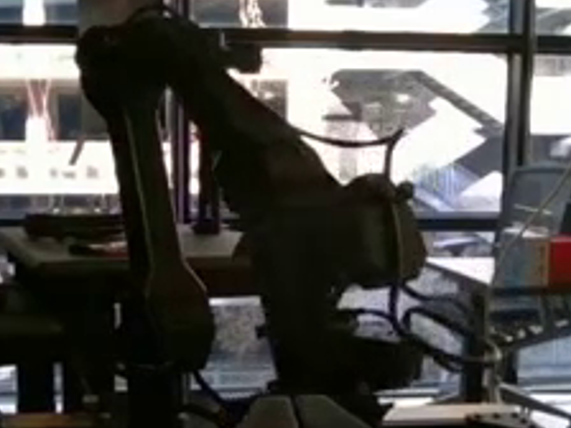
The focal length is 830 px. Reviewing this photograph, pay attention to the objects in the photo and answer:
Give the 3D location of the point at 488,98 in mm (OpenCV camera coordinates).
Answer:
(858, -487, 3652)

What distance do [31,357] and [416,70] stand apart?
281.4 centimetres

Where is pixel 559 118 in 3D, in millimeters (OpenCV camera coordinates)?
(1162, -400, 3662)

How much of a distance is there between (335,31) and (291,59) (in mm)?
216

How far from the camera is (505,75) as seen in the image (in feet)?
11.998

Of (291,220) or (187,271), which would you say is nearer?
(291,220)

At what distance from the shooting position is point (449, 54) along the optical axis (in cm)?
363.5

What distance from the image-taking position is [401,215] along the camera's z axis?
567 millimetres

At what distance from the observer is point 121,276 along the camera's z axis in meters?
1.086

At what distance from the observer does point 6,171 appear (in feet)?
11.125

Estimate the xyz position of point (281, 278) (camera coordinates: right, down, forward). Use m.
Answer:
(-0.003, 0.047, 0.590)

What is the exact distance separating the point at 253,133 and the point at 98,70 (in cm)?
21.5

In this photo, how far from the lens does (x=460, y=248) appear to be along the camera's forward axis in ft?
11.911

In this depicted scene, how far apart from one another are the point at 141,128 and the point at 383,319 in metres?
0.302

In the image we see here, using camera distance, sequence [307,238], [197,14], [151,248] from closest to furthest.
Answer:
1. [307,238]
2. [151,248]
3. [197,14]

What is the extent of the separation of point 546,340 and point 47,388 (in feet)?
8.790

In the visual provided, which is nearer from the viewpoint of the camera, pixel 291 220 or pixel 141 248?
pixel 291 220

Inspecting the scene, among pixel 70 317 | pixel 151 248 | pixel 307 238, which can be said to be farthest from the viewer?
pixel 70 317

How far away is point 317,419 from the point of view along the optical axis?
0.094 m

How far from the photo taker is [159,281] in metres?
0.732

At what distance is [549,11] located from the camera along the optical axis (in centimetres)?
365.8

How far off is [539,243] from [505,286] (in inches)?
6.14
